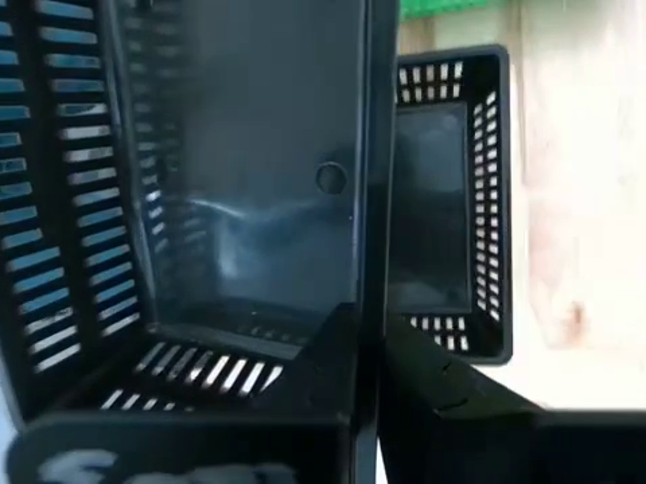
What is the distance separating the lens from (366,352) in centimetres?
8.8

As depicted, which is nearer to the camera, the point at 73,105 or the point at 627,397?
the point at 73,105

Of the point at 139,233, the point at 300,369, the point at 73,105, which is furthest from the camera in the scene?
the point at 139,233

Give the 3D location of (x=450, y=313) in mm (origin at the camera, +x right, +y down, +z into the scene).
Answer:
(76, 43, 261)

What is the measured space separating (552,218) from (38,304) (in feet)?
0.818

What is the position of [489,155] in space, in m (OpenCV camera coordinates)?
(0.084, -0.044, 0.221)

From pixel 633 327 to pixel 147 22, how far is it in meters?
0.279

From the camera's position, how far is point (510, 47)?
247 mm

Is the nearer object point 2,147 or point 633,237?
point 2,147

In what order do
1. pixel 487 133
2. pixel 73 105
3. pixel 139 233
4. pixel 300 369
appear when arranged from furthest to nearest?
pixel 487 133 > pixel 139 233 > pixel 73 105 > pixel 300 369

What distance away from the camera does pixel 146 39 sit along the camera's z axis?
153 mm

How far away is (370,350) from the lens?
88mm

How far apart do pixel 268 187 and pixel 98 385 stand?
9.1cm

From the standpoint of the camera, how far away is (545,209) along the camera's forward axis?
0.248 metres

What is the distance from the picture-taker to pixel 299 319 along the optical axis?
0.162 metres

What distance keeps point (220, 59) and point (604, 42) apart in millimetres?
211

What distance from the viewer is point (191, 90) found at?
0.503ft

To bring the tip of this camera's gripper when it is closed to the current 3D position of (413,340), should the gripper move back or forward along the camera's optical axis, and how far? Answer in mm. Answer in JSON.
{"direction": "back", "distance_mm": 28}

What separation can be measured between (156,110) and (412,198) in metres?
0.158

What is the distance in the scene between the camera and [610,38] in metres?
0.234

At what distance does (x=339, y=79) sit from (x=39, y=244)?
0.108 meters

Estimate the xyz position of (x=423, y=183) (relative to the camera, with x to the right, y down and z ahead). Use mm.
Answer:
(60, -35, 263)

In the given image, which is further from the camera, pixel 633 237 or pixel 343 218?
pixel 633 237

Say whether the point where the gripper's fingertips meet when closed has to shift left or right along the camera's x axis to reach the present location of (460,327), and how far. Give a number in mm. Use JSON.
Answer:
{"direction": "right", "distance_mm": 68}

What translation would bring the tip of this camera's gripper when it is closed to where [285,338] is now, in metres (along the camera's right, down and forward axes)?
(-0.023, 0.017, 0.055)

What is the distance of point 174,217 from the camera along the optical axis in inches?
6.59

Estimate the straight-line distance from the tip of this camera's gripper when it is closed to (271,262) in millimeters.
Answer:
60
